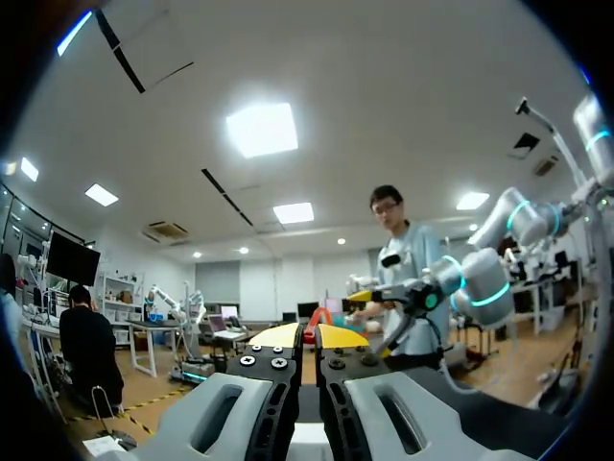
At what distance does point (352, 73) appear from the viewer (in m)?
1.20

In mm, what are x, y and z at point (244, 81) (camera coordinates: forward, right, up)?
(1182, -529, 1226)

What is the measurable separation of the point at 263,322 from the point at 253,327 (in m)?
0.31

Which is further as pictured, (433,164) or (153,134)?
(433,164)

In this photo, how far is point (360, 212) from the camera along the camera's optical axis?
3.61 meters

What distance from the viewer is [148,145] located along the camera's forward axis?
4.890ft

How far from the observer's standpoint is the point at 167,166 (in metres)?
1.88

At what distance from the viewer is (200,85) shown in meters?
1.10

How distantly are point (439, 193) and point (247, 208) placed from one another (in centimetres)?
332.9

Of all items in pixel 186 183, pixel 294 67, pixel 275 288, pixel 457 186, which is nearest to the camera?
pixel 294 67

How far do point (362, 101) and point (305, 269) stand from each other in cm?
413.5

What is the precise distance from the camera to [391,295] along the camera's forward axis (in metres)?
0.38

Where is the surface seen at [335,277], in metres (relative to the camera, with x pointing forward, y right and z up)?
(5.015, 0.593, -0.993)

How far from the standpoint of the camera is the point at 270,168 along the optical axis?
228.1cm

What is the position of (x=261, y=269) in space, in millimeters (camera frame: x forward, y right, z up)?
(5204, -1320, -841)

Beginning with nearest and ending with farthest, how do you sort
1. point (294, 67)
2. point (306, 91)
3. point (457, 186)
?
point (294, 67) < point (306, 91) < point (457, 186)

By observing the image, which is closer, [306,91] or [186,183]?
[306,91]

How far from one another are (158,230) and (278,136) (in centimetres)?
340.7

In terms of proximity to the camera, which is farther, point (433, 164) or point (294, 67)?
point (433, 164)

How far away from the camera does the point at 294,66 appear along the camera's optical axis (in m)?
1.13

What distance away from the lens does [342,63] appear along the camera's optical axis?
1.12m

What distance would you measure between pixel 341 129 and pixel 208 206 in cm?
225.5

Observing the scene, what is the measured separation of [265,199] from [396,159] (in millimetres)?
1913
